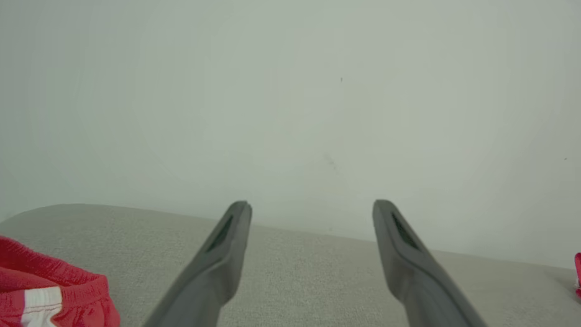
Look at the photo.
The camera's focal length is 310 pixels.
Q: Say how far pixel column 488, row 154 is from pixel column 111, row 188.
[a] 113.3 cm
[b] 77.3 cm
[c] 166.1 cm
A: b
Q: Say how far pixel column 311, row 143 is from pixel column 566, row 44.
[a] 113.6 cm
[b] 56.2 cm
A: b
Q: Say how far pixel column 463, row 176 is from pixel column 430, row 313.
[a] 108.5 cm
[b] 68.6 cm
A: b
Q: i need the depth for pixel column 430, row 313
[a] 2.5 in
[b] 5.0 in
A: a
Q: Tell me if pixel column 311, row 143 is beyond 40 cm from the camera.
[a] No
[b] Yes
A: b
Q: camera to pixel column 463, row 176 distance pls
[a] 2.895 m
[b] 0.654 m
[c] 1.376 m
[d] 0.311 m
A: b
